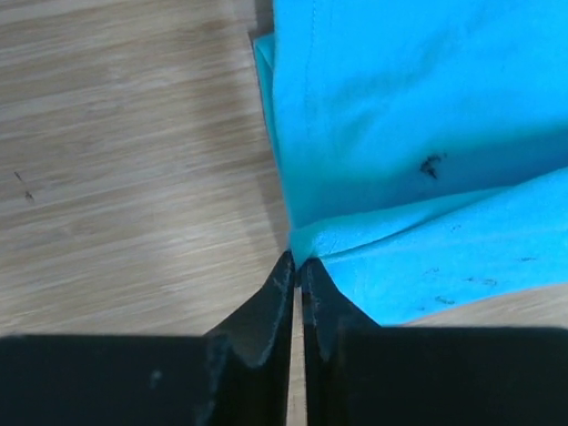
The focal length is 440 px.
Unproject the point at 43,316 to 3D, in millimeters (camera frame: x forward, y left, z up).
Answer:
(197, 105, -45)

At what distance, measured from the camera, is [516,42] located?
0.519 ft

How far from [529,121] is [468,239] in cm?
5.6

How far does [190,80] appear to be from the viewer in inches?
5.95

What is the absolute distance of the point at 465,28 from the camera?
152mm

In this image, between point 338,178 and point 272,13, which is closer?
point 272,13

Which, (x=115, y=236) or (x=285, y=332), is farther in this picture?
(x=115, y=236)

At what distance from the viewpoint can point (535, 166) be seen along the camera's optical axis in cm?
18.9

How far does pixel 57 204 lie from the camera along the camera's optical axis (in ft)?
0.554

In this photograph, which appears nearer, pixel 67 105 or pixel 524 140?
pixel 67 105

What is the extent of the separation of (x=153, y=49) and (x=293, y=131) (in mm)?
55

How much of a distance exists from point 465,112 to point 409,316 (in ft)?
0.353

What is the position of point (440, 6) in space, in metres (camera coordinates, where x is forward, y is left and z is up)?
(0.144, -0.054, 0.071)

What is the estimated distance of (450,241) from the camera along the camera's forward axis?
18.7cm

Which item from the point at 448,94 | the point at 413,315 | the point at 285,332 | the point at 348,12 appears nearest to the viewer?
the point at 285,332

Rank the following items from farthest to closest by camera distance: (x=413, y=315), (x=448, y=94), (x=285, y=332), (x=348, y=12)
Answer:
(x=413, y=315) > (x=448, y=94) > (x=348, y=12) > (x=285, y=332)

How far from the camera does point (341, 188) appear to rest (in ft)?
0.592

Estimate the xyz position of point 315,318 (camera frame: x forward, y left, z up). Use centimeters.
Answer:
(8.8, -0.6, -2.1)

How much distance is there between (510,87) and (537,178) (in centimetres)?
4.2

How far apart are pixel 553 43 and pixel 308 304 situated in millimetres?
146

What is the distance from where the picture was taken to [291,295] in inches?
4.03

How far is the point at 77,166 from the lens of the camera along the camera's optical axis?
162mm
